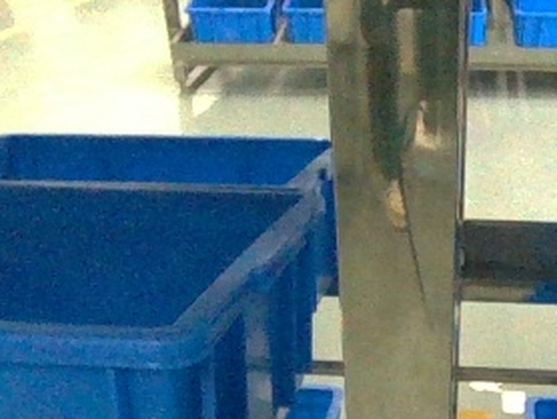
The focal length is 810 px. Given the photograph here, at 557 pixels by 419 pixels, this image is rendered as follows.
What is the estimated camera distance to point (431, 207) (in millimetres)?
239

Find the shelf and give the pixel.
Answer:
(387, 297)

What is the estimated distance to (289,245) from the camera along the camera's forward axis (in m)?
0.56

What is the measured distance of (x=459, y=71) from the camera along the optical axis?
22.2cm

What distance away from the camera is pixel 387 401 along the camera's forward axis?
27.1 centimetres

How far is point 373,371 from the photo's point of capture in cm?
26.7

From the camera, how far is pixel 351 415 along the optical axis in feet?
0.92

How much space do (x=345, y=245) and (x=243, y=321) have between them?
0.24 metres

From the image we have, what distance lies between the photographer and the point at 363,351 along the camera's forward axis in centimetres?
26.5

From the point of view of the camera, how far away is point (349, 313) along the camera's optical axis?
0.26 m

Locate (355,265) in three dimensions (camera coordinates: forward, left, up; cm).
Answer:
(25.2, -2.4, -1.8)

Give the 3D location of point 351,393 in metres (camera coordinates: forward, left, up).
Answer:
(0.274, -0.025, -0.063)
